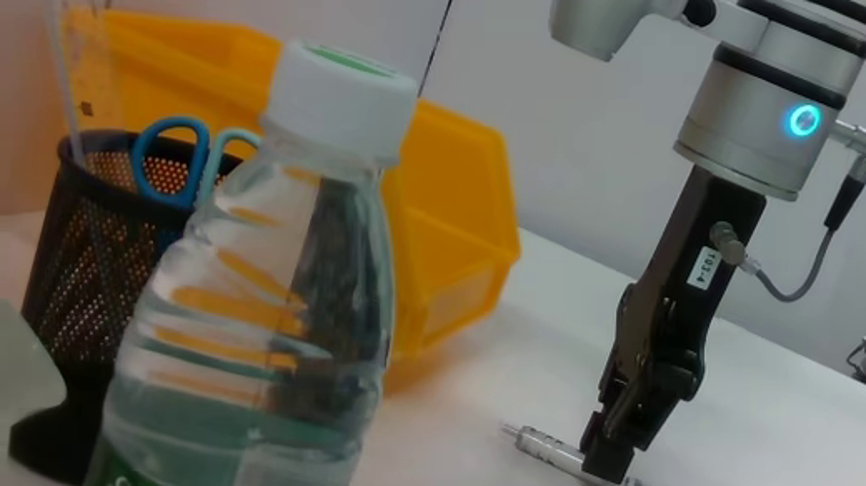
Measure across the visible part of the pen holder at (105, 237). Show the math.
True size ≈ 12.6 cm
Edge pixels: (56, 479), (135, 133)
Size in the image = √((135 - 56)² + (479 - 133)²) = 355 px
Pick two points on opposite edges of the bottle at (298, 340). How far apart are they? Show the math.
True size ≈ 5.5 cm
Edge pixels: (140, 298), (385, 363)
Size in the image = √((385 - 140)² + (363 - 298)²) = 253 px
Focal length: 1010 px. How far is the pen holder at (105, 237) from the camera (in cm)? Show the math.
Depth = focal length × true size / size in the image = 1010 × 12.6 / 355 = 35.8 cm
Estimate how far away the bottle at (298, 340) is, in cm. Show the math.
Depth = focal length × true size / size in the image = 1010 × 5.5 / 253 = 22.0 cm
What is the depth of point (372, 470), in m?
0.417
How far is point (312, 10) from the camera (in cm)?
72.4
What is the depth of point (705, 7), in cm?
42.0
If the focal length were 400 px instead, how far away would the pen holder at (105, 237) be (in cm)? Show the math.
Depth = focal length × true size / size in the image = 400 × 12.6 / 355 = 14.2 cm
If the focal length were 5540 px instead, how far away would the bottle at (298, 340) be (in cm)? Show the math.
Depth = focal length × true size / size in the image = 5540 × 5.5 / 253 = 120.4 cm
